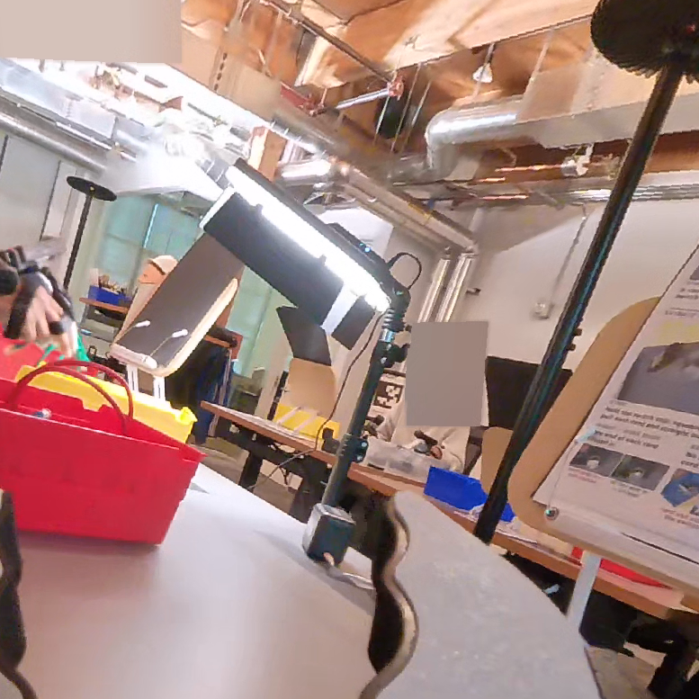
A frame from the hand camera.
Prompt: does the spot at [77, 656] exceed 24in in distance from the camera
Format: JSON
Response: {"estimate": false}

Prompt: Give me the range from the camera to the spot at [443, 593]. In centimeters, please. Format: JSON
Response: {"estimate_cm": 9.8}

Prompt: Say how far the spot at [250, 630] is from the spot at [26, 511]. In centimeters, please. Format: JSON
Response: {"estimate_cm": 21.8}

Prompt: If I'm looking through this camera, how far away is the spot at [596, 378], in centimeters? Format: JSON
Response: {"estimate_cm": 74.5}

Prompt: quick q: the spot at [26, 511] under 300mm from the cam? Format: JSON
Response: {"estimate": false}

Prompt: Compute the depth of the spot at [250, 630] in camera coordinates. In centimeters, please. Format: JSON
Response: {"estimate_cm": 54.5}

